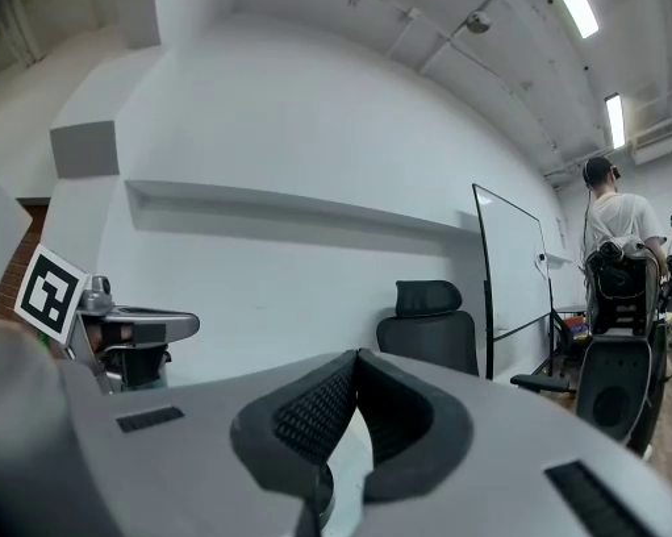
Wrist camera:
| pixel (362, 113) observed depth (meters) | 0.920 |
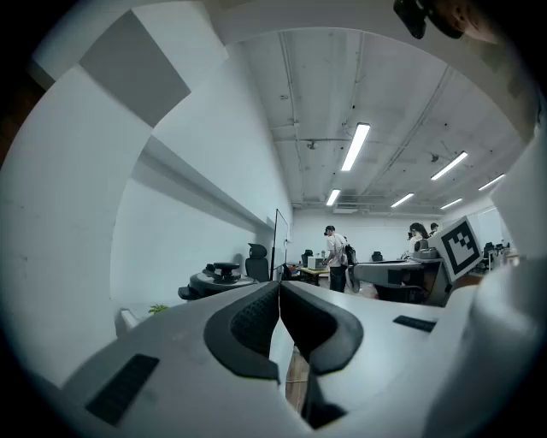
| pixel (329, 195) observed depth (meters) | 4.157 |
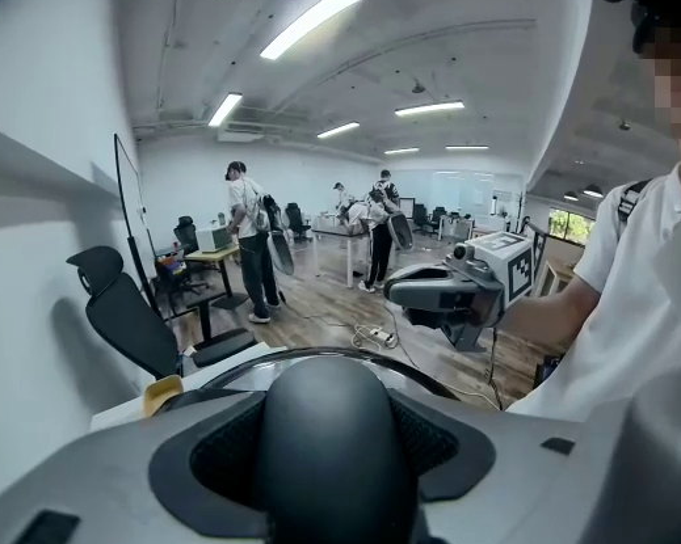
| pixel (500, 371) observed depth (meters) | 1.314 |
